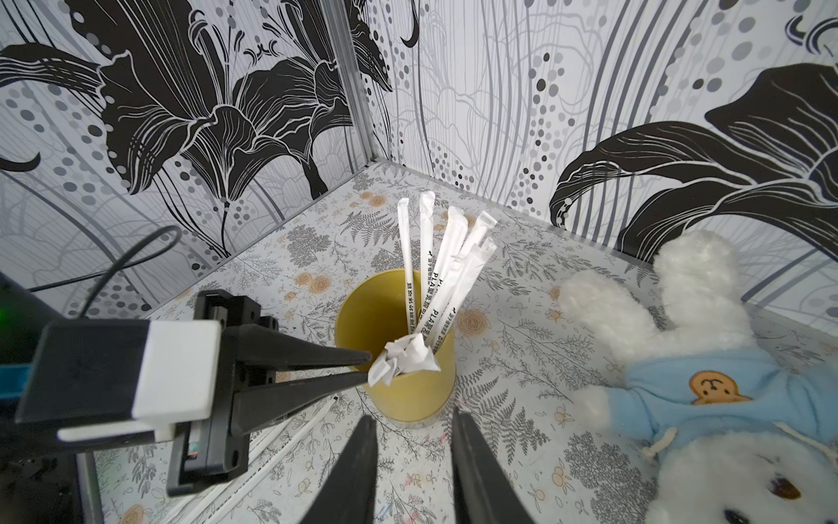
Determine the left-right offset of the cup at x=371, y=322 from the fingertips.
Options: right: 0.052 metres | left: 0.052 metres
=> left: 0.052 metres
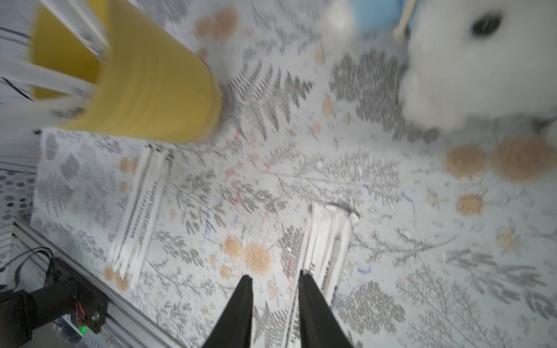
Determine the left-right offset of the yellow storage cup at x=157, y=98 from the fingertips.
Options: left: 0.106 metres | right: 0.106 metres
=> left: 0.106 metres
